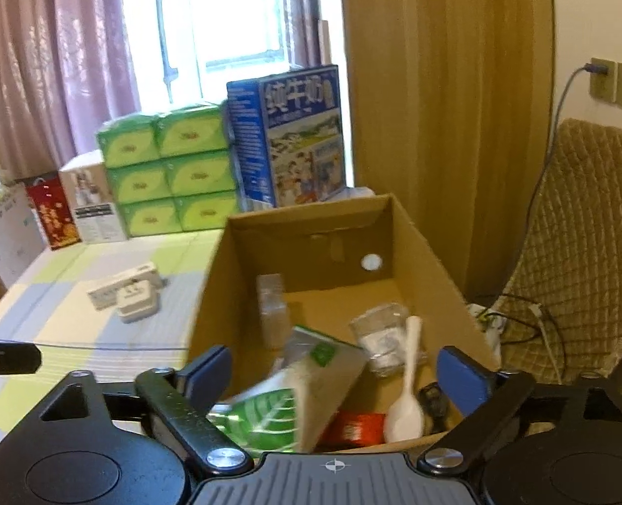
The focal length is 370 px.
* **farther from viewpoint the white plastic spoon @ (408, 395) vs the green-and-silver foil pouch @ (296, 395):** The white plastic spoon.
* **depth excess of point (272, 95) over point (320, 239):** 11 cm.
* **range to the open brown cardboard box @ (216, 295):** 37 cm.
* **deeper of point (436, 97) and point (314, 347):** Point (436, 97).
